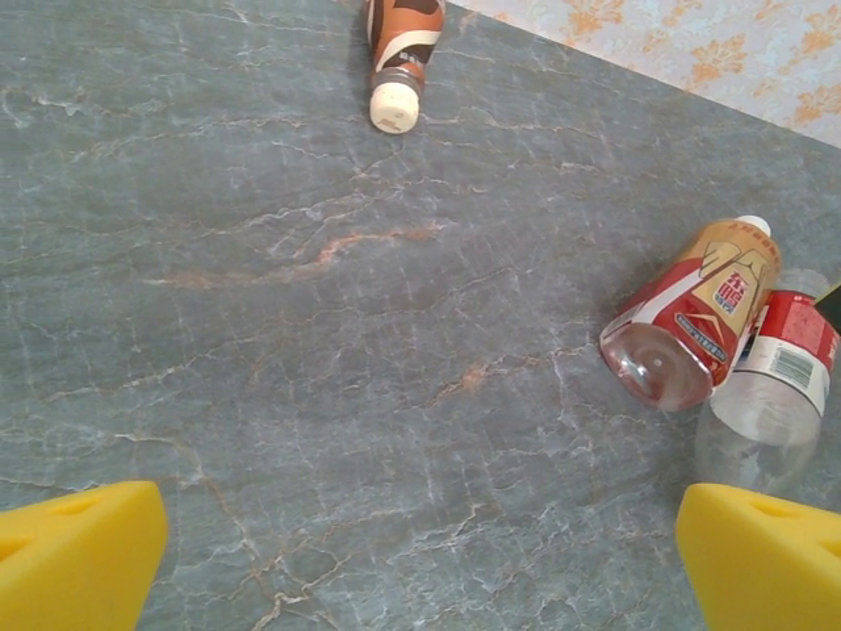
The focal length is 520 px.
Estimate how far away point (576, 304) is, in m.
0.36
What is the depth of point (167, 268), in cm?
26.9
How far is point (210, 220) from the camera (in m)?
0.29
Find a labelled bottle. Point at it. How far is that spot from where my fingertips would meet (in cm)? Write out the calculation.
Where the fingertips would meet: at (420, 508), depth ≈ 9.4 cm
Labelled bottle: at (673, 345), depth ≈ 29.7 cm
Forward = object depth - fingertip depth = 29.7 - 9.4 = 20.3 cm
Right of the fingertips ≈ 14.9 cm
Down from the fingertips ≈ -1.8 cm
Straight-line distance = √(forward² + right² + down²) = √(20.3² + 14.9² + (-1.8)²) = 25.2 cm
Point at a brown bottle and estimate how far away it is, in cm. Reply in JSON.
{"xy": [404, 26], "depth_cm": 34.6}
